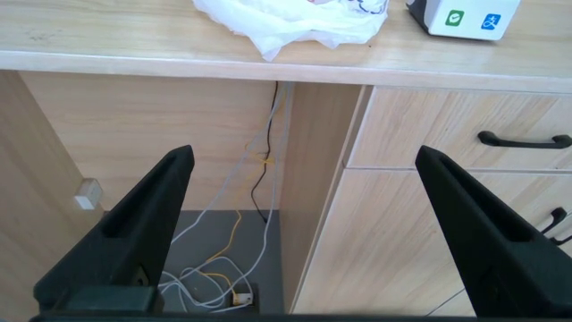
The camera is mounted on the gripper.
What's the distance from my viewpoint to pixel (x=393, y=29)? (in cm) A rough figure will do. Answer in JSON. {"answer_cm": 37}
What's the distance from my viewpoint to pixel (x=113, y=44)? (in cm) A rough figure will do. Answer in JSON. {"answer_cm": 31}
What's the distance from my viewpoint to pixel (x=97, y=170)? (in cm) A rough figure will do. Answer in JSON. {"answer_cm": 107}
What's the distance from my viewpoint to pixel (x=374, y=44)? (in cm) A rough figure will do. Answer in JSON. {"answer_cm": 34}
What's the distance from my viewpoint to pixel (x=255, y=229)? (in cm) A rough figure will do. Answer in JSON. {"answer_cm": 120}
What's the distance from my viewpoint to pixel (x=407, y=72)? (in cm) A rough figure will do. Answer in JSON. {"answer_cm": 31}
